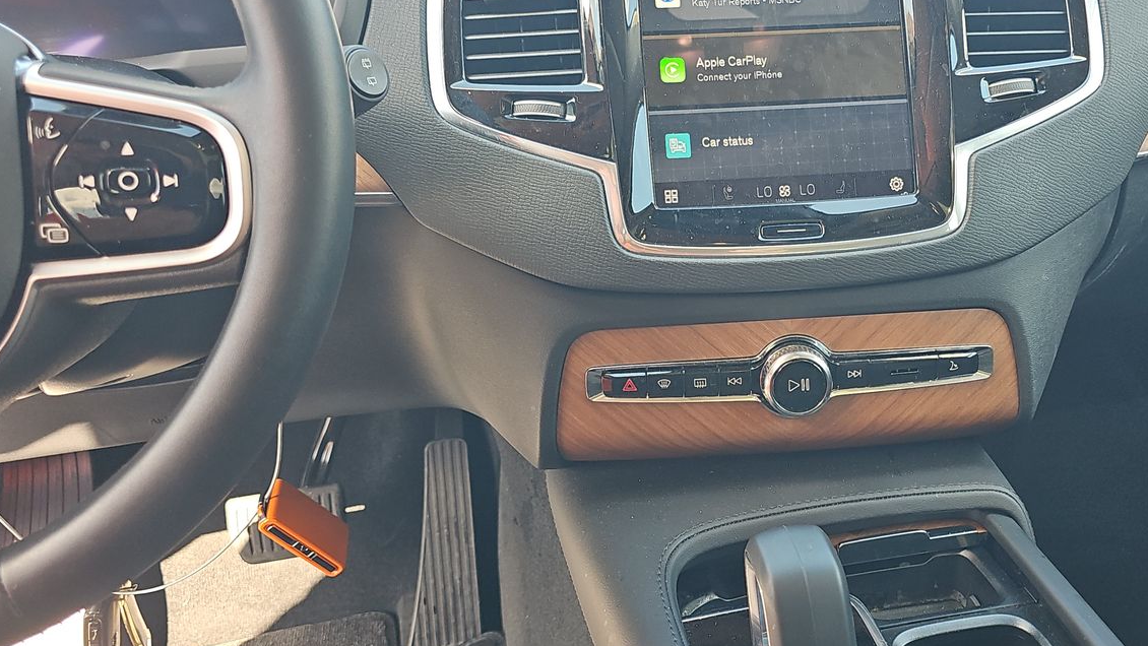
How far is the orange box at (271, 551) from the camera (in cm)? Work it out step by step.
Opposite edges: (226, 526), (341, 511)
True size ≈ 10.4 cm
Apparent size = √((341 - 226)² + (526 - 511)²) = 116 px
Focal length ≈ 1080 px
Distance from the camera = focal length × true size / apparent size = 1080 × 10.4 / 116 = 96.8 cm
